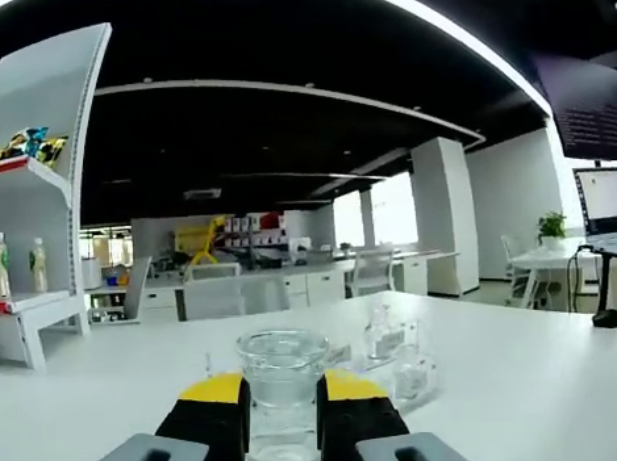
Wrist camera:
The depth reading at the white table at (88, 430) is 0.7 ft.
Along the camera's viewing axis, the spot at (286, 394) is 0.3 ft out.
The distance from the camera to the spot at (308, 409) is 0.3 ft.
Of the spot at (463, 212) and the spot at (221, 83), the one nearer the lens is the spot at (221, 83).
